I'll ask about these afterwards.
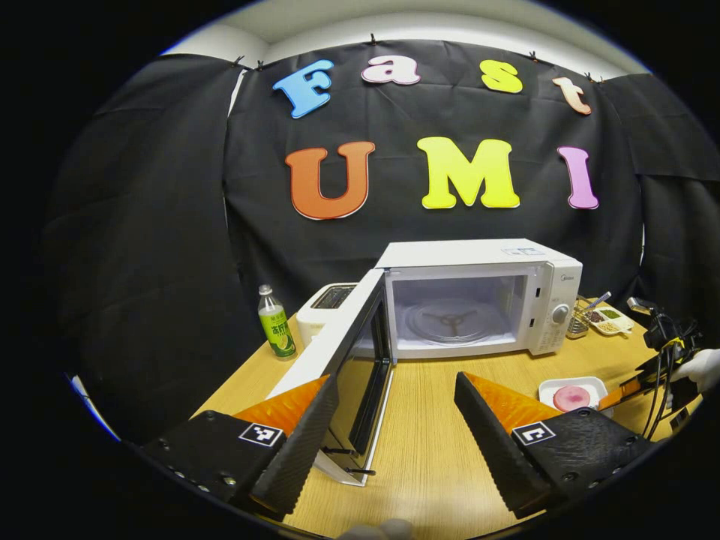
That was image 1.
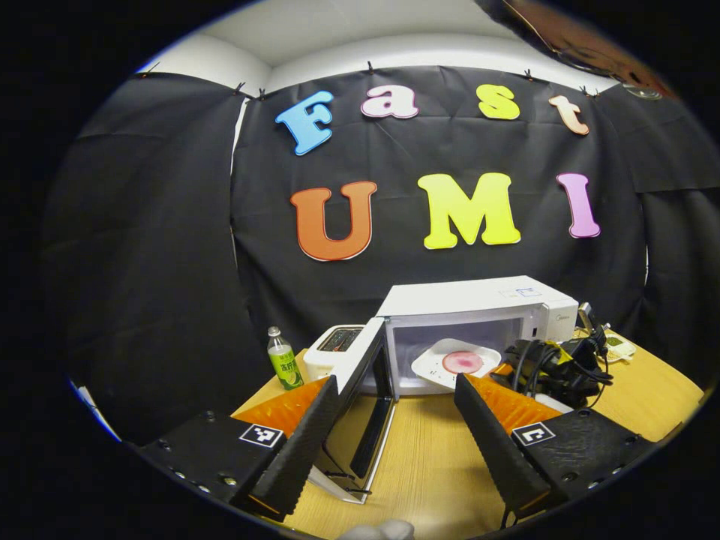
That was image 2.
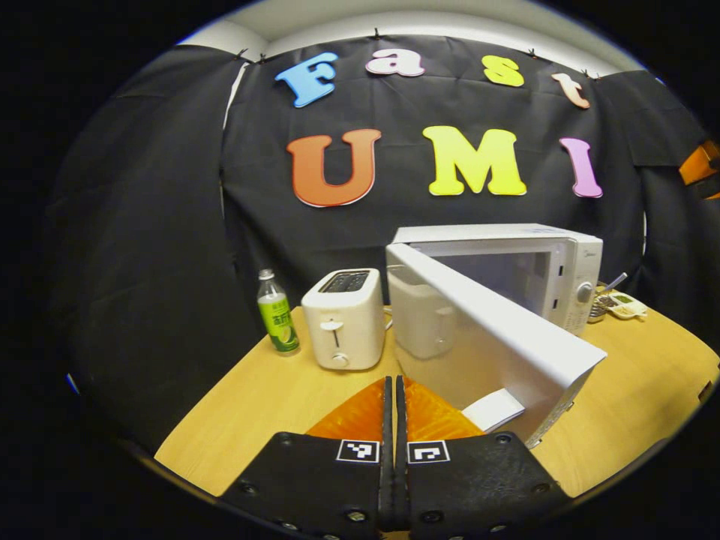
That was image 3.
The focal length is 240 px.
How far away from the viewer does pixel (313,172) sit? around 28.1 inches
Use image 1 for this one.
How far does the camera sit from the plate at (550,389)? around 11.1 inches
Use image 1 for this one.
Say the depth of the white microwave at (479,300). around 22.8 inches
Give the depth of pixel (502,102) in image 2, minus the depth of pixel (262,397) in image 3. 11.2 inches
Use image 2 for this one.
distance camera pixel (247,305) around 33.3 inches
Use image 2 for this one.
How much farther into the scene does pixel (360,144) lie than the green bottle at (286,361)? around 10.1 inches
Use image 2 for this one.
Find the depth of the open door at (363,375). around 11.7 inches
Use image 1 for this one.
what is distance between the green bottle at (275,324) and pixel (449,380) around 15.6 inches
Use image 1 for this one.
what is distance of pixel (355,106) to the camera around 26.7 inches
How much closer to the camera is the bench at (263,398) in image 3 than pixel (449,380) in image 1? 2.2 inches
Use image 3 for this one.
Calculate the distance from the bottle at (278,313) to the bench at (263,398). around 7.6 inches
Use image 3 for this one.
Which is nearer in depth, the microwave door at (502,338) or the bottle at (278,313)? the microwave door
